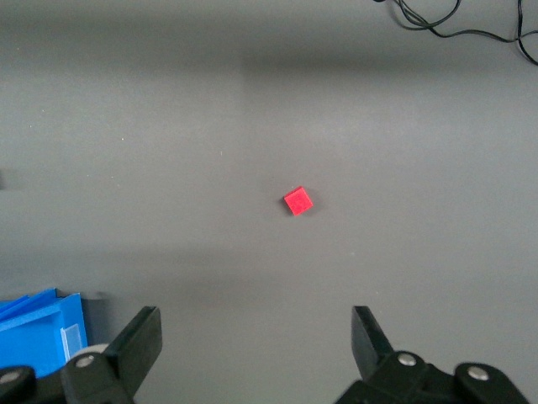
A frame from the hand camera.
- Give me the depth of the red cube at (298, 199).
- about 560 mm
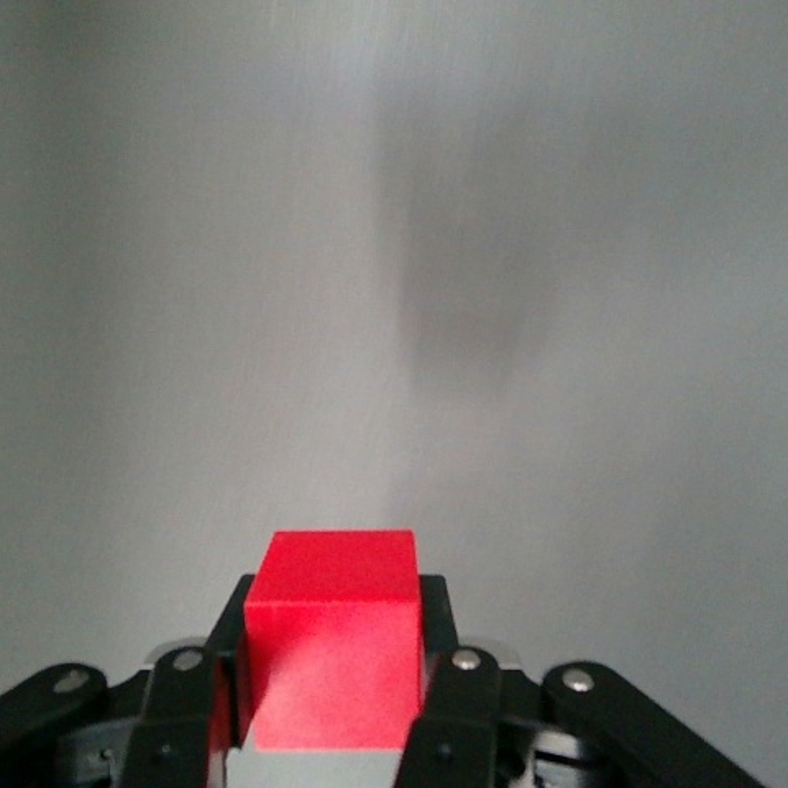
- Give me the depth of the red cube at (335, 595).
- about 128 mm
